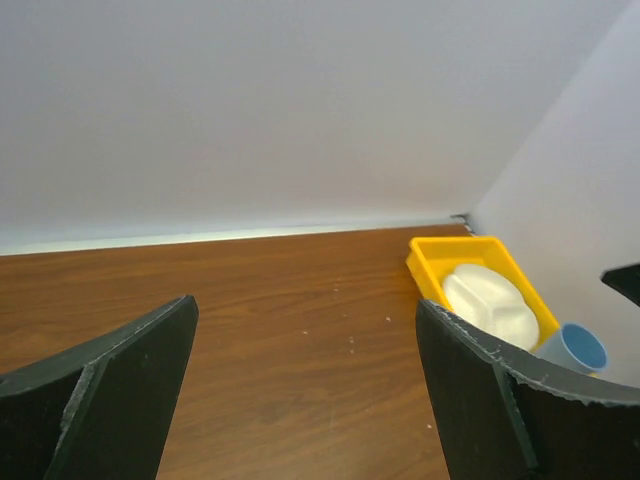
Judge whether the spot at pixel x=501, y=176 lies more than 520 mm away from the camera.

yes

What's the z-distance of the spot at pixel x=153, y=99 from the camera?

531 mm

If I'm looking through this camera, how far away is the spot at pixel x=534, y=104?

817 mm

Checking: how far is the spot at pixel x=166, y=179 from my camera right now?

635 mm

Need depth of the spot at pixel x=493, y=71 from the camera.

708 mm

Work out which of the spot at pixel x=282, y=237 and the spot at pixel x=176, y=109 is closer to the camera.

the spot at pixel x=176, y=109

